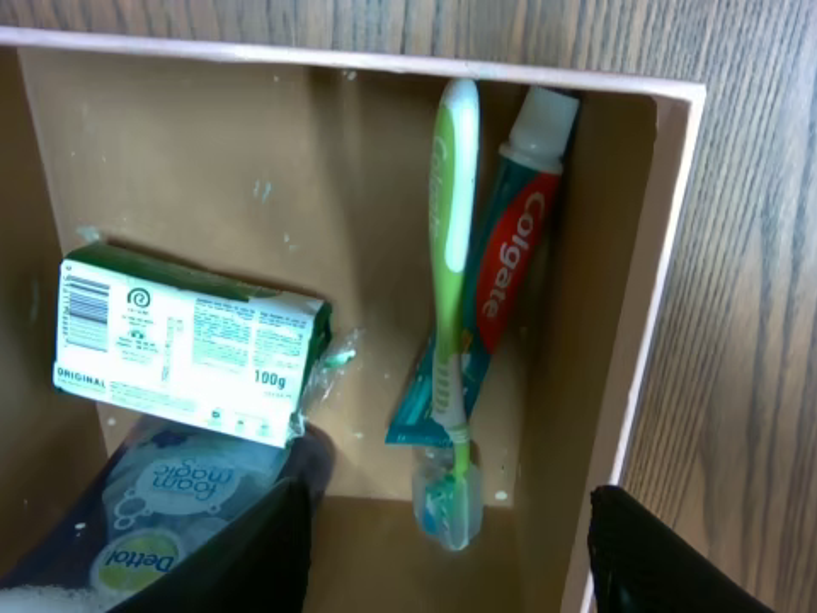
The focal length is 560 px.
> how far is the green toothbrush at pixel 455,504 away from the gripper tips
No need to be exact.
about 13 cm
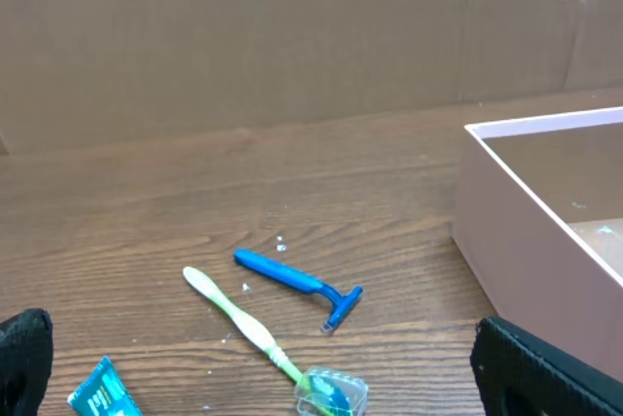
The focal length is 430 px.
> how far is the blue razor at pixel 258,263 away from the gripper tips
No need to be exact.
about 26 cm
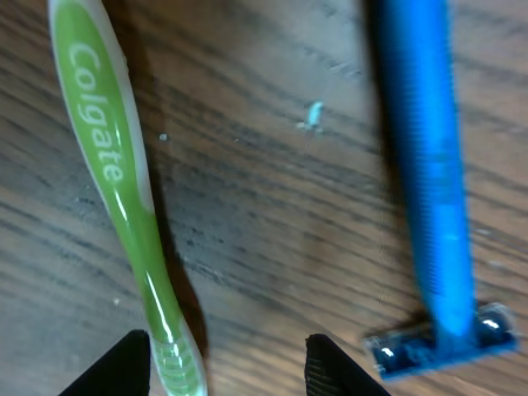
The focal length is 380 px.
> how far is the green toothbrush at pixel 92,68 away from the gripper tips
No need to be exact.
about 7 cm
